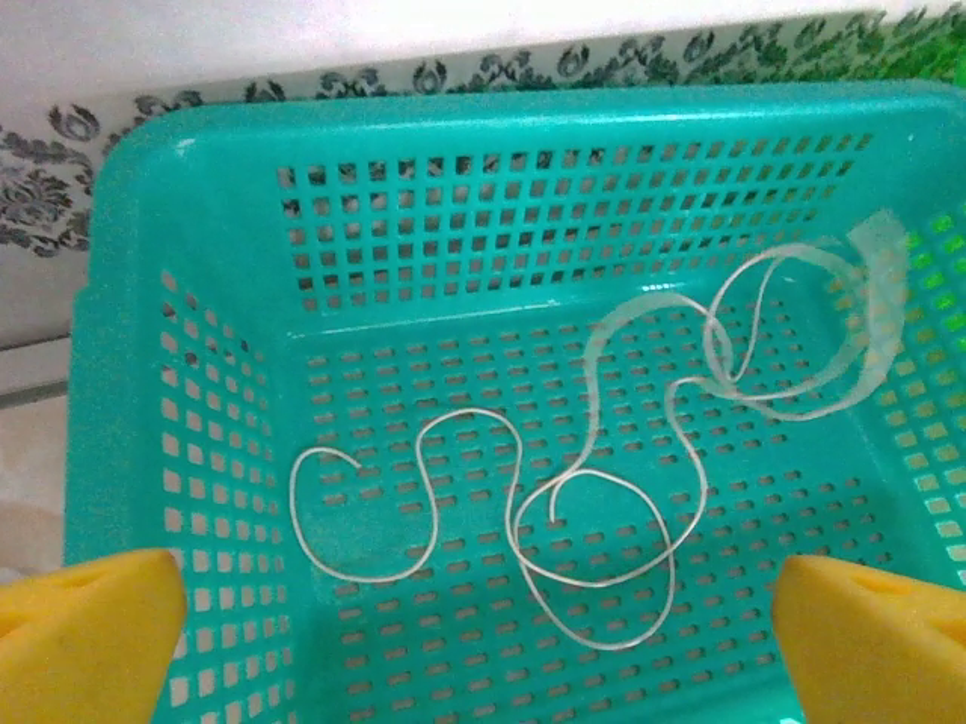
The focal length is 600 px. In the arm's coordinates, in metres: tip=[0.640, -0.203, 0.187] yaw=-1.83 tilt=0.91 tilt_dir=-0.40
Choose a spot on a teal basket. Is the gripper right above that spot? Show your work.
Teal basket: at (343, 272)
Going straight down, the gripper lands at: (405, 621)
Offset right in the image ≈ -0.036 m
Offset up in the image ≈ 0.132 m
Image right, in the arm's axes = (cos(yaw), sin(yaw)) = (cos(-1.83), sin(-1.83)) = (-0.256, -0.967)
Image up, in the arm's axes = (-sin(yaw), cos(yaw)) = (0.967, -0.256)
Move = offset right × image right + offset up × image up = -0.036 × (-0.256, -0.967) + 0.132 × (0.967, -0.256) = (0.137, 0.001) m
Target = tip + move = (0.640, -0.203) + (0.137, 0.001) = (0.777, -0.202) m
Distance to move = √(0.137² + 0.001²) = 0.137 m
Lined up (within 0.02 m)? 0.137 ≥ 0.02, so no
